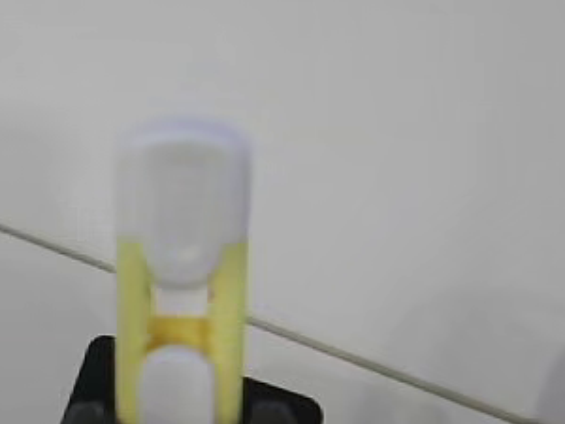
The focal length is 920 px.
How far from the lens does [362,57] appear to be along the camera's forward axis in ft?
1.633

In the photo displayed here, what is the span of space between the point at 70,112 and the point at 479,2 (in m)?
0.240

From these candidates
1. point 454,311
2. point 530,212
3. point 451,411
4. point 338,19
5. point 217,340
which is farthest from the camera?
point 338,19

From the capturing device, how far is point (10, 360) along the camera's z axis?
1.211ft

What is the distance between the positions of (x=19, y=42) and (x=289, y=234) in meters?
0.169

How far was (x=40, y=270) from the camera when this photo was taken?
394 millimetres

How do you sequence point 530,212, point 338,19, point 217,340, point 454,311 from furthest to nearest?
1. point 338,19
2. point 530,212
3. point 454,311
4. point 217,340

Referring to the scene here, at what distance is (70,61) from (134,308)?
1.233ft

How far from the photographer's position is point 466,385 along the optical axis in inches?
16.02

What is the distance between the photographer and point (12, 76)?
448mm

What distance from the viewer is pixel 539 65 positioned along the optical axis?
518 millimetres

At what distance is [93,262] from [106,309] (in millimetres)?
25

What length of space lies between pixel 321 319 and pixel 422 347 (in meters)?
0.046

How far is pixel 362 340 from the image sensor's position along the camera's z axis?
409 mm

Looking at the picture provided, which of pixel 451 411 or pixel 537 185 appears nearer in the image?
pixel 451 411

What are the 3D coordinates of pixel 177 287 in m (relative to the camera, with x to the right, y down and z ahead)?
(-0.012, 0.009, 0.105)

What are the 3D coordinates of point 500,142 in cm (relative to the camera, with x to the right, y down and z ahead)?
(10.8, -3.5, 48.4)

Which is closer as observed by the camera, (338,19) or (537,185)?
(537,185)

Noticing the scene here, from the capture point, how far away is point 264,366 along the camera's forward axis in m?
0.392

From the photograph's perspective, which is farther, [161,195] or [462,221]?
[462,221]

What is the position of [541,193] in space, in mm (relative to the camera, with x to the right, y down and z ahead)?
(125, -9, 472)

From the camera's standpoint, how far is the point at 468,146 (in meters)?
0.479

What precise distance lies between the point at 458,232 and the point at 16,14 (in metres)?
0.247
